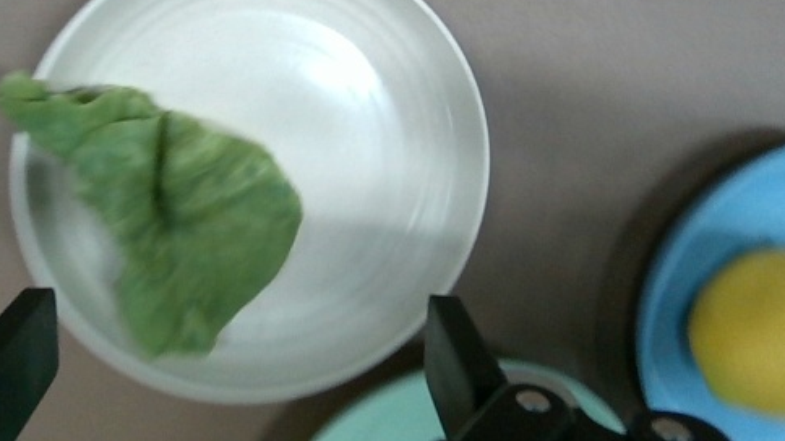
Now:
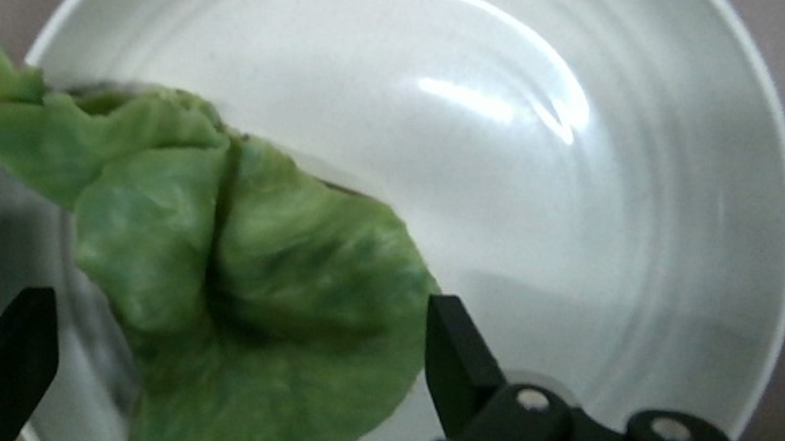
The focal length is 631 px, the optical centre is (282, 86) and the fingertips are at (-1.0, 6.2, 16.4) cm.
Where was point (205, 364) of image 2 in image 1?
[158, 247]
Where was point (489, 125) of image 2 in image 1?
[318, 91]
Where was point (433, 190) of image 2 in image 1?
[288, 133]
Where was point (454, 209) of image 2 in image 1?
[302, 143]
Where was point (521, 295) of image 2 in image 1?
[348, 192]
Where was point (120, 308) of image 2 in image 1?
[105, 218]
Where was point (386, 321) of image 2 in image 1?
[266, 214]
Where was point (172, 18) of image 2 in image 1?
[120, 43]
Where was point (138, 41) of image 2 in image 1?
[100, 58]
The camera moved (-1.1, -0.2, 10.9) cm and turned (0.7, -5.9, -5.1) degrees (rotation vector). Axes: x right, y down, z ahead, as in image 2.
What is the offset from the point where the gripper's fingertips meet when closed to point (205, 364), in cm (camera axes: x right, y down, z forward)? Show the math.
Same point in image 1: (158, 247)
Lens distortion: small
Corrected for the turn = (158, 247) rotated by (-0.7, 5.9, 5.1) degrees = (210, 244)
Parallax in y = 244 - 364 = -120 px
Pixels from centre = 244 - 86 = 158 px
Depth = (focal length × move down - pixels from centre × move ahead) / parallax = (631 × (-0.2) - 158 × 10.9) / (-120) = (-126.2 - 1722.2) / (-120) = -1848.4 / (-120) = 15.4 cm
Right of the camera = (x - centre x) × depth / focal length = (205 - 282) × 15.4 / 631 = -1.9 cm
Down from the camera = (y - centre y) × depth / focal length = (364 - 86) × 15.4 / 631 = 6.8 cm
From the fingertips = (right, down, depth) - fingertips = (-1.9, 6.8, 15.4) - (-1.0, 6.2, 16.4) = (-0.9, 0.6, -1.0) cm
If I closed now, would that point be between the fingertips? yes
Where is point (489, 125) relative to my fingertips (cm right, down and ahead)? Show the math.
Same point in image 1: (318, 91)
Lens distortion: small
Corrected for the turn = (318, 91) rotated by (-0.7, 5.9, 5.1) degrees = (383, 105)
Parallax in x = 383 - 489 = -106 px
Pixels from centre = 383 - 282 = 101 px
Depth = (focal length × move right - pixels from centre × move ahead) / parallax = (631 × (-1.1) - 101 × 10.9) / (-106) = (-694.1 - 1100.9) / (-106) = -1795 / (-106) = 16.9 cm
Right of the camera = (x - centre x) × depth / focal length = (489 - 282) × 16.9 / 631 = 5.5 cm
Down from the camera = (y - centre y) × depth / focal length = (125 - 86) × 16.9 / 631 = 1.0 cm
From the fingertips = (right, down, depth) - fingertips = (5.5, 1.0, 16.9) - (-1.0, 6.2, 16.4) = (6.5, -5.2, 0.5) cm
If I closed now, would that point be between the fingertips? no
